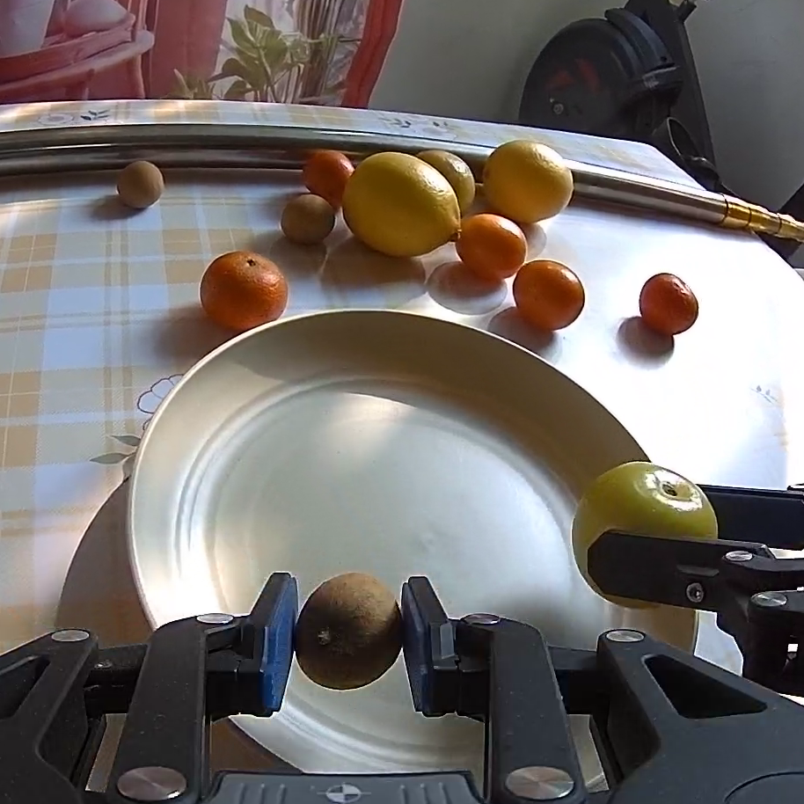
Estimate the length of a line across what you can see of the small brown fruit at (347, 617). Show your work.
True span ≈ 2.6 cm
Opposite edges: (347, 573), (347, 690)
Span in pixels = 690 - 573 = 117 px
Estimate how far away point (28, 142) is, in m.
0.327
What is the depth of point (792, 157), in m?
1.016
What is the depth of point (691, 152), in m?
0.854
